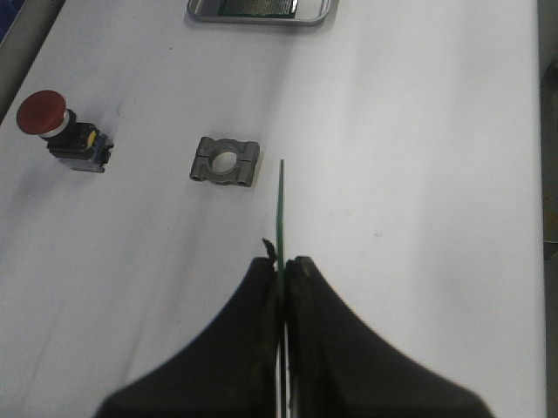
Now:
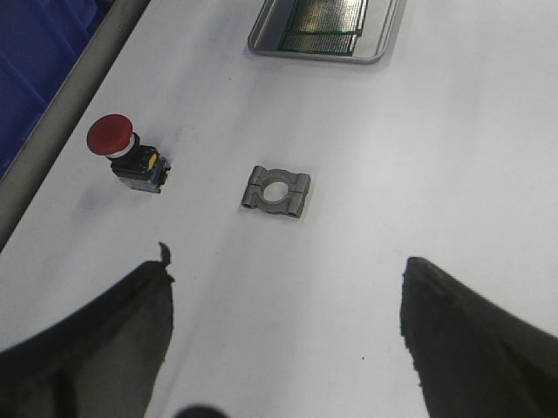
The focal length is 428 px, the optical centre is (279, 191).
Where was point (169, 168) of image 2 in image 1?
[112, 145]
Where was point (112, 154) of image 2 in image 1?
[45, 133]
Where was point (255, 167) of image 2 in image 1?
[202, 138]
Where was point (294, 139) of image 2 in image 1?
[240, 108]
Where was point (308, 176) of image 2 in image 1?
[256, 144]
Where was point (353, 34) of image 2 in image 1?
out of view
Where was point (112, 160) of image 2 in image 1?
[48, 140]
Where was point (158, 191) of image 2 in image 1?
[101, 170]
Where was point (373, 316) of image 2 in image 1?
[326, 277]
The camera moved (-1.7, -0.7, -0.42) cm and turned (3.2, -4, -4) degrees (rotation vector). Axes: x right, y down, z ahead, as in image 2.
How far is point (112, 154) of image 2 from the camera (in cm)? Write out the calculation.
In image 1: (45, 133)
Lens distortion: small
With the camera's turn undone = (45, 133) rotated by (-3.2, 4, 4) degrees = (87, 144)
Parallax in x = 87 − 112 = -25 px
Pixels from centre = 87 − 279 = -192 px
Depth = (focal length × move right − pixels from centre × move ahead) / parallax = (428 × (-1.7) − (-192) × (-0.42)) / (-25) = (-727.6 − 80.64) / (-25) = -808.24 / (-25) = 32.3 cm
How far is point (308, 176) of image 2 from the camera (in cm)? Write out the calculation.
In image 1: (256, 144)
Lens distortion: small
With the camera's turn undone = (256, 144) rotated by (-3.2, 4, 4) degrees = (288, 168)
Parallax in x = 288 − 308 = -20 px
Pixels from centre = 288 − 279 = 9 px
Depth = (focal length × move right − pixels from centre × move ahead) / parallax = (428 × (-1.7) − 9 × (-0.42)) / (-20) = (-727.6 − (-3.78)) / (-20) = -723.82 / (-20) = 36.2 cm
